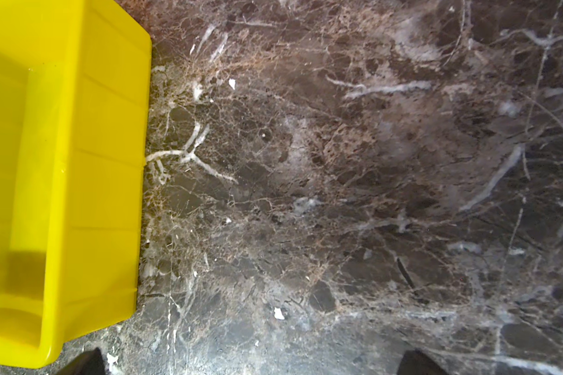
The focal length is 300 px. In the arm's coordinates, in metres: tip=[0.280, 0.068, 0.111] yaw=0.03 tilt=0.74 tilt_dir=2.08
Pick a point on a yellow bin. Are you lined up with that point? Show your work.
Yellow bin: at (12, 154)
Going straight down, the gripper lands at: (307, 309)
Gap right in the image ≈ -0.268 m
Gap up in the image ≈ 0.119 m
Image right, in the arm's axes = (cos(yaw), sin(yaw)) = (cos(0.03), sin(0.03)) = (1.000, 0.030)
Image up, in the arm's axes = (-sin(yaw), cos(yaw)) = (-0.030, 1.000)
Move = gap right × image right + gap up × image up = -0.268 × (1.000, 0.030) + 0.119 × (-0.030, 1.000) = (-0.272, 0.111) m
Goal = tip + move = (0.280, 0.068) + (-0.272, 0.111) = (0.008, 0.179) m
Distance to move = √((-0.272)² + 0.111²) = 0.294 m
Lined up (within 0.02 m)? 0.294 ≥ 0.02, so no
